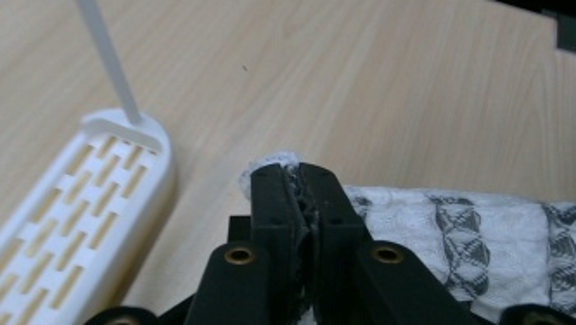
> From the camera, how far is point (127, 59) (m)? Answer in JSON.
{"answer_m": 0.268}
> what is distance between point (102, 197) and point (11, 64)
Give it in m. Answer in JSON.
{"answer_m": 0.144}
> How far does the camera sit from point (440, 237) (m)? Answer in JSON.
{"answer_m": 0.108}
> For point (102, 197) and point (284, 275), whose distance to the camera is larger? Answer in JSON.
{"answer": "point (102, 197)"}
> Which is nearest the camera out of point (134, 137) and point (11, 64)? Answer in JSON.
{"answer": "point (134, 137)"}
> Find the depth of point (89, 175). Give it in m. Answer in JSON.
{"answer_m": 0.203}
